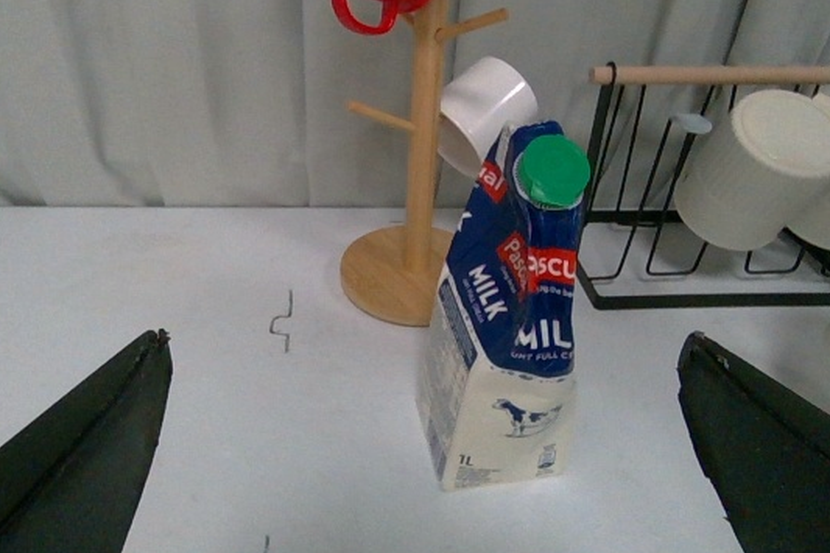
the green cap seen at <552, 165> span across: 3.0 centimetres.
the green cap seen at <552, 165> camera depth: 26.4 centimetres.
